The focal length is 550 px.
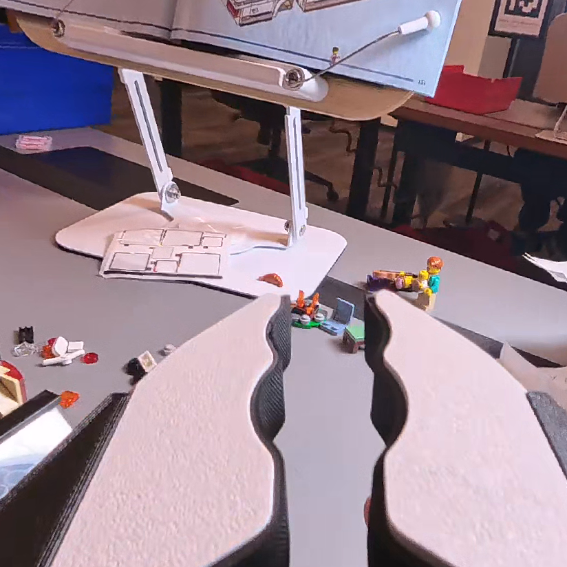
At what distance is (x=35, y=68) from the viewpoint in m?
0.75

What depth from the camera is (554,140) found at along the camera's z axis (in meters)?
1.43

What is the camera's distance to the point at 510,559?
6.2 cm

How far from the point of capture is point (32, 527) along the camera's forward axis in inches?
2.83

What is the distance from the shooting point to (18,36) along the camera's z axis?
0.92 metres

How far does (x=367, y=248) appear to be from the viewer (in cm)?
54.7

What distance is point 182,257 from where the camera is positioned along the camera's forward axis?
465 millimetres
